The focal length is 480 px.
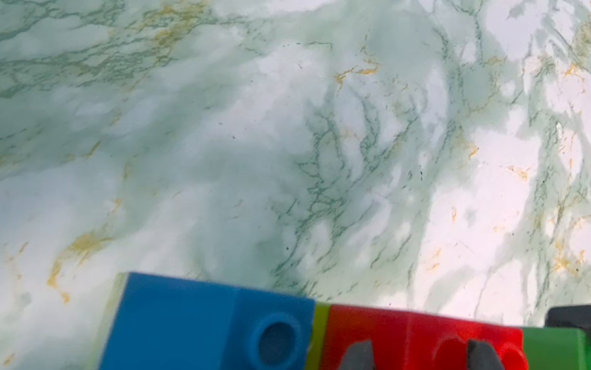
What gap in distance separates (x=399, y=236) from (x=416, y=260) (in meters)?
0.016

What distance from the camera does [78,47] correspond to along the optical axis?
207 mm

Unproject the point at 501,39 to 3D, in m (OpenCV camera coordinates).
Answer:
(0.137, -0.090, 0.287)

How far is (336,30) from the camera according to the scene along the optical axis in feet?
0.806

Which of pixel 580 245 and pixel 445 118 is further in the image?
pixel 580 245

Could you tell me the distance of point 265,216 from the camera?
0.225m

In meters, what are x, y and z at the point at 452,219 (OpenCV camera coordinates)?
(0.088, 0.018, 0.258)

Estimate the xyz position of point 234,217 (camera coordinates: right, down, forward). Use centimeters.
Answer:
(-2.3, 1.1, 22.0)

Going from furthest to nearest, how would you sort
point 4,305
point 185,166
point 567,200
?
point 567,200 → point 185,166 → point 4,305

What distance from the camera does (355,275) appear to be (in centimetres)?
23.6

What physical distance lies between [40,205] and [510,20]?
27.2cm

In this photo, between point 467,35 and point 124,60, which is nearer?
point 124,60

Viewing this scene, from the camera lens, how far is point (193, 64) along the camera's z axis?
0.722 feet

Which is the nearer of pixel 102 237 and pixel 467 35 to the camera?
pixel 102 237

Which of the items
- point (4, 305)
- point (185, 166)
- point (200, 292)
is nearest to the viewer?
point (200, 292)

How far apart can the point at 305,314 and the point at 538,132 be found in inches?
9.90

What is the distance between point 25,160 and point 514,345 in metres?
0.175

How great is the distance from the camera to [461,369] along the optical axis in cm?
10.0

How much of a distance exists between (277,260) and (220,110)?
67 millimetres

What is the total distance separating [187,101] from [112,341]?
0.418ft

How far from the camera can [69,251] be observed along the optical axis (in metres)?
0.200

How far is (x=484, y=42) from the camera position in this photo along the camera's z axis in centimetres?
28.1

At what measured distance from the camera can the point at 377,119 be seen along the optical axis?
0.815 feet
